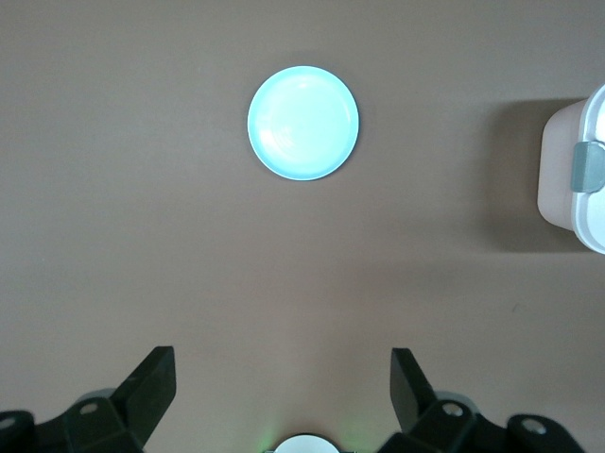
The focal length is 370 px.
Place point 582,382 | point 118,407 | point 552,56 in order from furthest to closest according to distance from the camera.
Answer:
point 582,382 > point 552,56 > point 118,407

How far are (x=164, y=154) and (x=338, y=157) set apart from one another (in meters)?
0.310

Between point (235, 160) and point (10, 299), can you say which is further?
point (10, 299)

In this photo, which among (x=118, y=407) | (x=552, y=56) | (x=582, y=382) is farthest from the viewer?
(x=582, y=382)

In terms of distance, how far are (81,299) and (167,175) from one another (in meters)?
0.303

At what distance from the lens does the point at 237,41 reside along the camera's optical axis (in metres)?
0.612

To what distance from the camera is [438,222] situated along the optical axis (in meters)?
0.645

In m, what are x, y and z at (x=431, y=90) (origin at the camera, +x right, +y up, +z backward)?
(0.211, 0.235, -0.609)

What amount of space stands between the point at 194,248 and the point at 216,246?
4.3 cm

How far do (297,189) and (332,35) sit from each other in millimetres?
261

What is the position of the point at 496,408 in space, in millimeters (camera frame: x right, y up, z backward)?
(367, -342, -697)

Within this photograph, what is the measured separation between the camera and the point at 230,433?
735 millimetres

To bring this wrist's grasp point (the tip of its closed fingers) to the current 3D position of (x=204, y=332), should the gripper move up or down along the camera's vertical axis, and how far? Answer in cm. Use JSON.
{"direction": "down", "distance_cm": 13.4}

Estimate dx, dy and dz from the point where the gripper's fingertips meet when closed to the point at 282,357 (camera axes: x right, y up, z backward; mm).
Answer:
(-34, -181, -537)

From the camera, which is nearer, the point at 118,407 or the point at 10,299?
the point at 118,407

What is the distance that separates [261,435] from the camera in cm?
73.2

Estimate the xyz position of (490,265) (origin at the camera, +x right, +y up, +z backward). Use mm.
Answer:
(331, -63, -653)

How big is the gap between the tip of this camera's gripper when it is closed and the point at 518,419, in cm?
9.5

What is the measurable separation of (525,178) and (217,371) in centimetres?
66.5

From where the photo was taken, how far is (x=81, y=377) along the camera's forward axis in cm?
73.1

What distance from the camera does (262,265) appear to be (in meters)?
0.674

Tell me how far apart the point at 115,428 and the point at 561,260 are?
0.745 metres

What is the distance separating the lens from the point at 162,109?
63.7 cm

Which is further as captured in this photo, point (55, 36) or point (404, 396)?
point (55, 36)

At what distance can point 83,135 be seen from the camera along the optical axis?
0.651 meters

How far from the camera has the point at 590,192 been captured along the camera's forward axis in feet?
1.545

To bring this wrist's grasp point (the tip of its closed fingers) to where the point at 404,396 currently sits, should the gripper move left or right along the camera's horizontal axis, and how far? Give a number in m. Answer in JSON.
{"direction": "right", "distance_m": 0.046}
